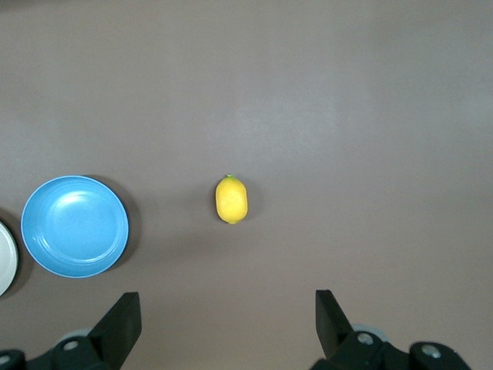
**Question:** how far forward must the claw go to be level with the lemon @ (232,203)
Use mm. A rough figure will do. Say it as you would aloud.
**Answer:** Three hundred seventy-two millimetres

